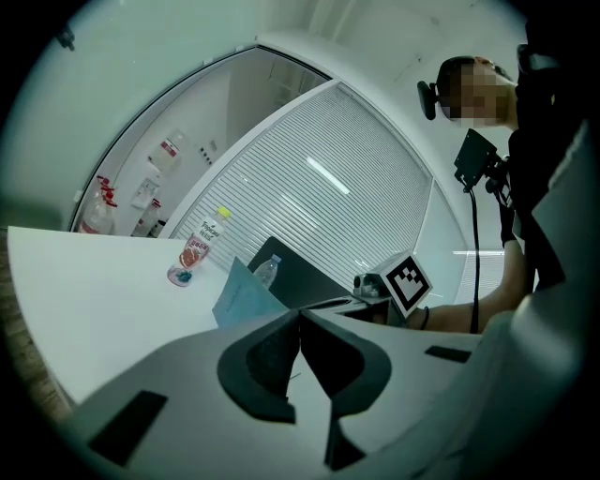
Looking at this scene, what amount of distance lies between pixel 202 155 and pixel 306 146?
1.937 metres

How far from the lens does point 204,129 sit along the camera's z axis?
140.8 centimetres

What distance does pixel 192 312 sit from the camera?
22.9 centimetres

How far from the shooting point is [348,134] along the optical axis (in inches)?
31.47

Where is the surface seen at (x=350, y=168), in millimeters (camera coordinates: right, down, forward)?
(317, -425, 780)

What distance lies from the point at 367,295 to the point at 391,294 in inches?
1.47

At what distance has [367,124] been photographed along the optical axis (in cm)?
86.0

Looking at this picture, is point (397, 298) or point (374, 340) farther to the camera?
point (397, 298)

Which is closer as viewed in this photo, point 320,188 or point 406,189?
point 320,188

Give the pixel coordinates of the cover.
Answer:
[241,296]

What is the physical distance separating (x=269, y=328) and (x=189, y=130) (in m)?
2.167

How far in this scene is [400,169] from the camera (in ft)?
2.975

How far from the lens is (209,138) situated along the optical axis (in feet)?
5.266

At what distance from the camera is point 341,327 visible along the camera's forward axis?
0.225 feet

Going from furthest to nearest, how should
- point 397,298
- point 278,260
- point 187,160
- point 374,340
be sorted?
point 187,160, point 278,260, point 397,298, point 374,340

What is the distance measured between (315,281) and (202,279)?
1.494ft

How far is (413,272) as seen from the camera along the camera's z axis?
14.7cm

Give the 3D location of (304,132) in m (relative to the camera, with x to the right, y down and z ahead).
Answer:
(0.038, -0.626, 0.724)
